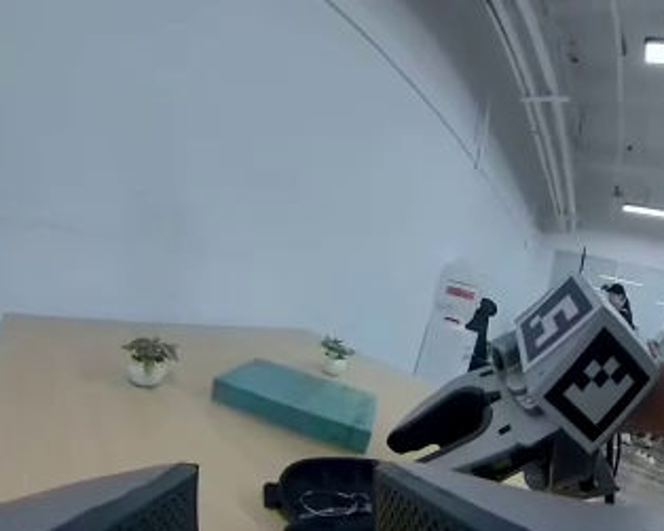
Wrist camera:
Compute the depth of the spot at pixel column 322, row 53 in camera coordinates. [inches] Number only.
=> 49.1
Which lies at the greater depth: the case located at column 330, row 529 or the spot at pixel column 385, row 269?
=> spot at pixel column 385, row 269
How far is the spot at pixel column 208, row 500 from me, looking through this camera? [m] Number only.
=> 0.235
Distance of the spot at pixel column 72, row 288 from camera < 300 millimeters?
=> No.
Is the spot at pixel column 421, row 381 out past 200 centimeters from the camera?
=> No.
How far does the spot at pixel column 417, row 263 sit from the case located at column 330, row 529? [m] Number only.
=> 1.879
